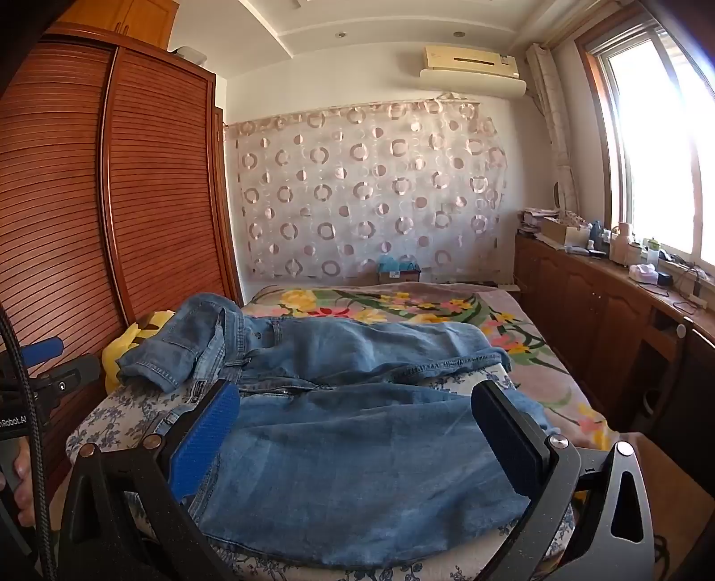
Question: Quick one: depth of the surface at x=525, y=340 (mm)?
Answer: 836 millimetres

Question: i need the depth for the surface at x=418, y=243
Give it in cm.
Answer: 202.7 centimetres

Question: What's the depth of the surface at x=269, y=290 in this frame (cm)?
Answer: 150.8 centimetres

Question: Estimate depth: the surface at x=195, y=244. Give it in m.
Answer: 1.141 metres

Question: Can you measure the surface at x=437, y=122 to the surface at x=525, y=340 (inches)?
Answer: 66.8 inches

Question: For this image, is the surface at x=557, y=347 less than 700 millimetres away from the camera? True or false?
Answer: false

